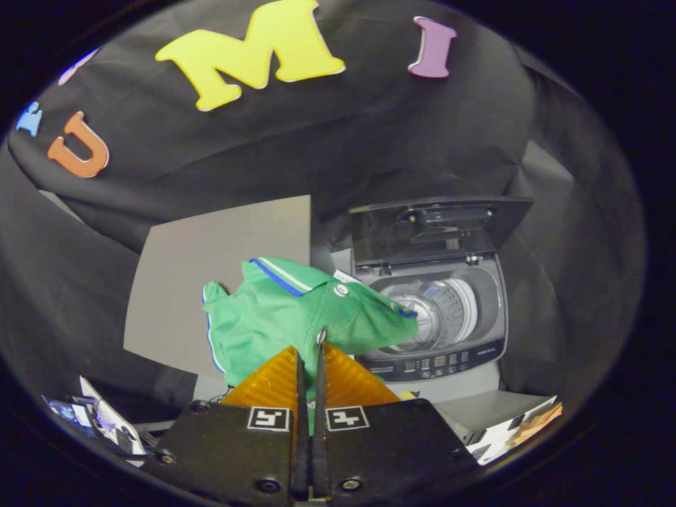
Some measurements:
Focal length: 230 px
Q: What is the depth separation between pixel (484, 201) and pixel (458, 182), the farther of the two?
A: 40.6cm
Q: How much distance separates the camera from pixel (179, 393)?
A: 96.3cm
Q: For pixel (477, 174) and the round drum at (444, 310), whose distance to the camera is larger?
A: pixel (477, 174)
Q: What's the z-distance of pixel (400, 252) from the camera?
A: 45.7cm
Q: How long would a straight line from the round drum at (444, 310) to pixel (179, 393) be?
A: 169.9cm
